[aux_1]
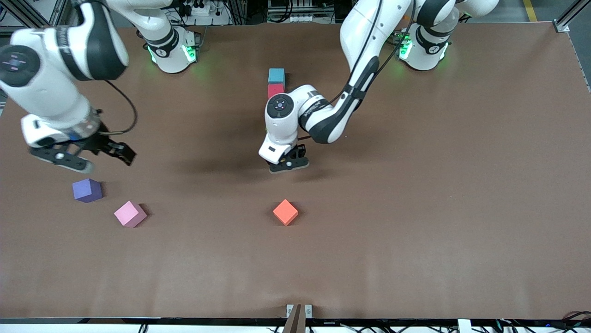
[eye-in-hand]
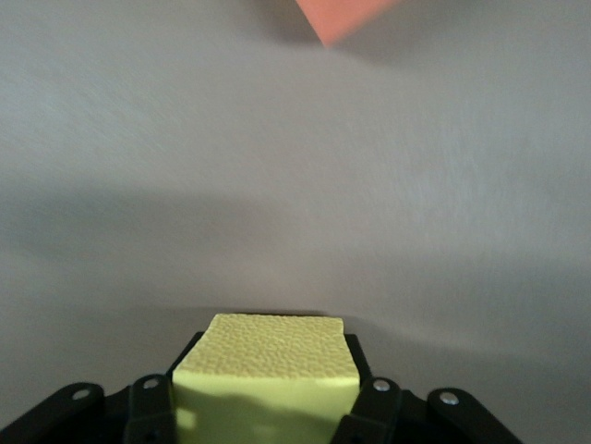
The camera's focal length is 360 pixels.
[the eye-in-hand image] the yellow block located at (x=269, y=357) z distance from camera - 0.121 m
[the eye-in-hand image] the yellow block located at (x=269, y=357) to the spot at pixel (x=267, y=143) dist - 0.099 m
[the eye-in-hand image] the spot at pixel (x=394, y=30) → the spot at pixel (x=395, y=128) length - 0.046 m
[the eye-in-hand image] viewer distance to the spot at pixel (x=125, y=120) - 0.170 m
